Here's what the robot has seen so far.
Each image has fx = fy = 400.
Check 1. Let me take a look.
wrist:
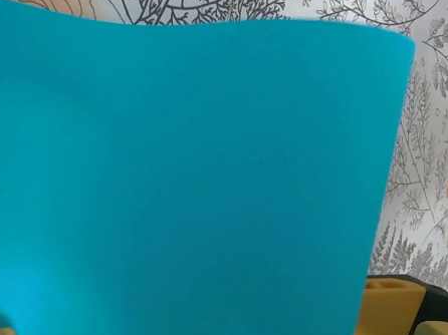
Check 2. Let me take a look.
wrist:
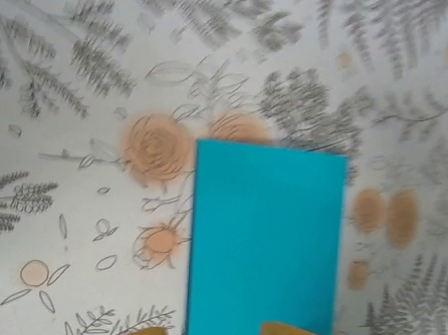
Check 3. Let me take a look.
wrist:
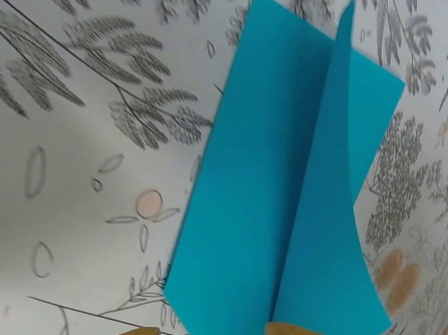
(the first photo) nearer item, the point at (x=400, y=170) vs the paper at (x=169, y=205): the paper at (x=169, y=205)
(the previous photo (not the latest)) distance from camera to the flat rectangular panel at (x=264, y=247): 19cm
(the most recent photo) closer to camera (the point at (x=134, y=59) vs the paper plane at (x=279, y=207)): the point at (x=134, y=59)
